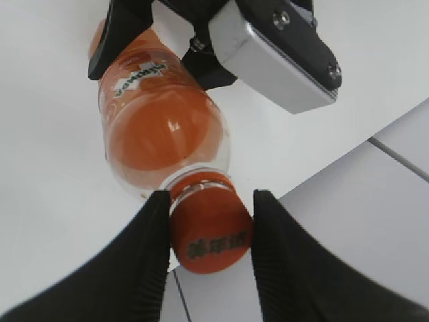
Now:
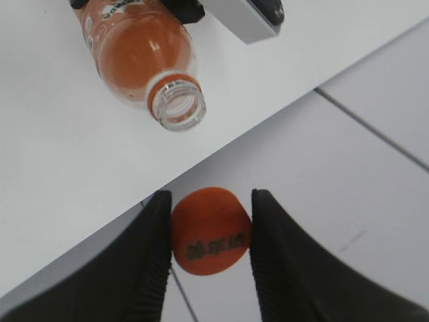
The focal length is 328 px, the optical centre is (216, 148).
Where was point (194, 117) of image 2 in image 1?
hidden
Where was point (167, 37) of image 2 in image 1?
[190, 115]
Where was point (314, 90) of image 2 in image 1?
[368, 140]
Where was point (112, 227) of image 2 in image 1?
hidden
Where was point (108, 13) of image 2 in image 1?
[120, 89]
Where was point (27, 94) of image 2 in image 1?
[50, 166]
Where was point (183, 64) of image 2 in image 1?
[211, 148]
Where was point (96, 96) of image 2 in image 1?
hidden
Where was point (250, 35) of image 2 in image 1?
[298, 106]
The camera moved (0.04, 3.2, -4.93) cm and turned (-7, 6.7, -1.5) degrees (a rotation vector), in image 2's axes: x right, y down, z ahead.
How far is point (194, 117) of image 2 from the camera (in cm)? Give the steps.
In image 1: hidden, so can't triangulate
Depth ≈ 17.6 cm
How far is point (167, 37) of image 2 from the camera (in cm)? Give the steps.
In image 1: (190, 115)
Lens distortion: small
Without the rotation = (190, 115) rotated by (7, -6.7, 1.5) degrees = (151, 72)
Shift in y = 72 - 37 = 35 px
Pixels from centre = 72 - 148 = -76 px
Depth = (focal length · move down - pixels from centre · move ahead) / shift = (328 · 3.2 - (-76) · (-4.93)) / 35 = (1049.6 - 374.68) / 35 = 674.92 / 35 = 19.3 cm
